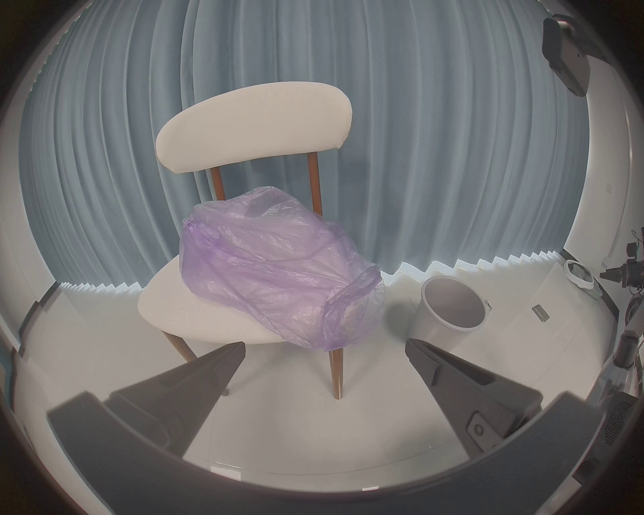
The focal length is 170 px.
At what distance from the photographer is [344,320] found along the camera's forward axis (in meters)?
0.154

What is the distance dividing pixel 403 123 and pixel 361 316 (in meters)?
0.670

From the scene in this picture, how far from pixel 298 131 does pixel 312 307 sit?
368 millimetres

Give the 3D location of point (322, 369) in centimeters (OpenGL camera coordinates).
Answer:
(-0.1, -36.1, -50.4)

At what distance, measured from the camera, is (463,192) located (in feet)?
2.183

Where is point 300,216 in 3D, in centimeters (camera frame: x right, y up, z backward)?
(-4.3, 8.1, -32.8)

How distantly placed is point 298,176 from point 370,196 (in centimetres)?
28.1

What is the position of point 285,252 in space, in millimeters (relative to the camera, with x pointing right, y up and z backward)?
(-57, 9, -262)

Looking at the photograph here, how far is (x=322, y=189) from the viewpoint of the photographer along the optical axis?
1.929ft

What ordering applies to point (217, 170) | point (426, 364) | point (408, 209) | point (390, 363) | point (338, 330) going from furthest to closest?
point (408, 209)
point (390, 363)
point (217, 170)
point (338, 330)
point (426, 364)

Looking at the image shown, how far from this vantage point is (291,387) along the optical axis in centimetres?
45.6

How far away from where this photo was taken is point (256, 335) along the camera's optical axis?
191 millimetres

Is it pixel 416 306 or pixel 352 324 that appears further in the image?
pixel 416 306

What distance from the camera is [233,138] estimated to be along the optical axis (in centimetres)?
33.0

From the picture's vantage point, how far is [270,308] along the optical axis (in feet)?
0.631

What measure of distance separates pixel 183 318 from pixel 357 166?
2.084 ft

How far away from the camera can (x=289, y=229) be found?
300mm

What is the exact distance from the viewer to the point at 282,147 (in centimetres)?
36.7

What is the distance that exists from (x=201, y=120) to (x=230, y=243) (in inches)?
12.74

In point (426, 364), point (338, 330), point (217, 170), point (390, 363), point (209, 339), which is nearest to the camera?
point (426, 364)

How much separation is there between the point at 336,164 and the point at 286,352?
705 mm

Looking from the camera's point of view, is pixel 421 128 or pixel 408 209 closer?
pixel 421 128

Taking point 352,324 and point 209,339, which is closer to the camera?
point 352,324
